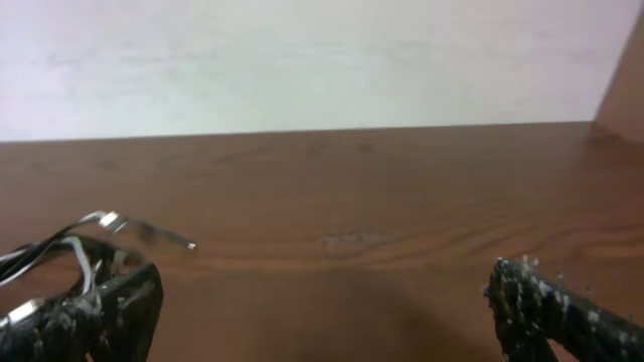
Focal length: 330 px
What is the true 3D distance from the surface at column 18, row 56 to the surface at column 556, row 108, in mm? 961 mm
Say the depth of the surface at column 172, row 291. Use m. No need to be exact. 0.31 m
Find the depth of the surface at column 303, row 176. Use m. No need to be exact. 0.48 m
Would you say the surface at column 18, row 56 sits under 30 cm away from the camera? no
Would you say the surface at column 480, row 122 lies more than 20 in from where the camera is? yes
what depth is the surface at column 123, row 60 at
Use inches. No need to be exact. 22 in
